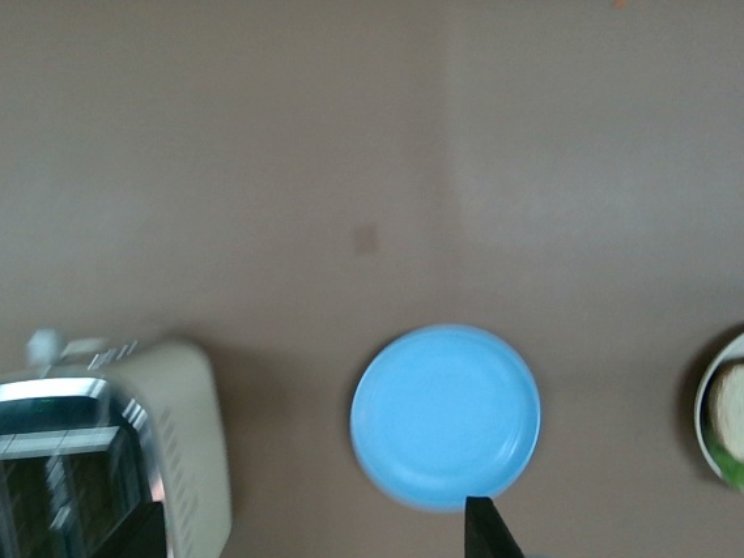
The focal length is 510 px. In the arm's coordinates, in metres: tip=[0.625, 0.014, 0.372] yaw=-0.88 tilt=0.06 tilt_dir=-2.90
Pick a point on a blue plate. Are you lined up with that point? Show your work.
Blue plate: pixel (446, 405)
Spot straight below the gripper: (350, 327)
Error right in the image: about 0.103 m
Error up in the image: about -0.085 m
Image right, in the arm's axes = (cos(yaw), sin(yaw)) = (cos(-0.88), sin(-0.88)) = (0.637, -0.771)
Image up, in the arm's axes = (-sin(yaw), cos(yaw)) = (0.771, 0.637)
Move = error right * image right + error up * image up = 0.103 * (0.637, -0.771) + (-0.085) * (0.771, 0.637) = (0.000, -0.134) m
Target = tip + move = (0.625, 0.014) + (0.000, -0.134) = (0.625, -0.120) m
Length of the move = sqrt(0.000^2 + (-0.134)^2) = 0.134 m
Lined up (within 0.02 m)? 0.134 >= 0.02, so no
